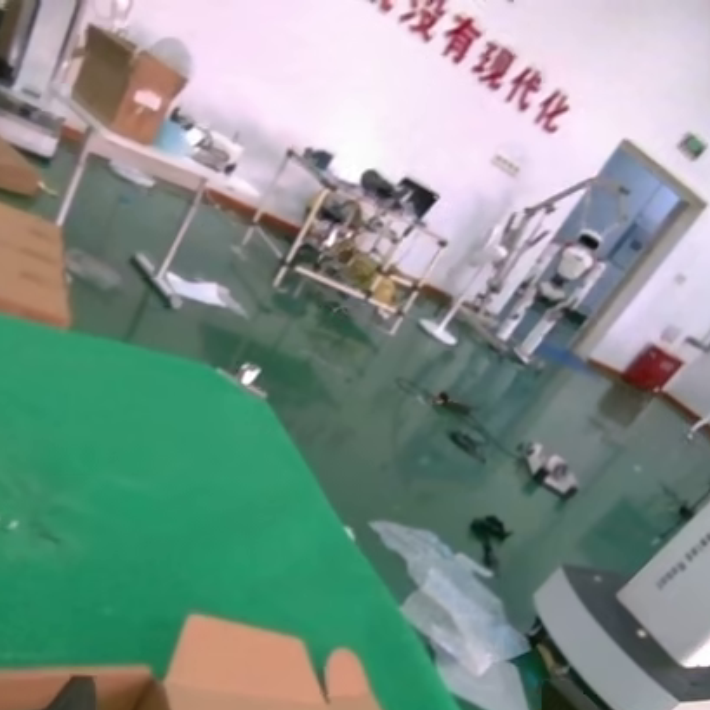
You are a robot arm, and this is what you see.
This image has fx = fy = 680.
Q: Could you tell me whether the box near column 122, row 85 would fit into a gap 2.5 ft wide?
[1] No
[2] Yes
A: [2] Yes
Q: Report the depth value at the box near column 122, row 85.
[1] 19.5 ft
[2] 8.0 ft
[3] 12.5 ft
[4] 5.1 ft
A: [2] 8.0 ft
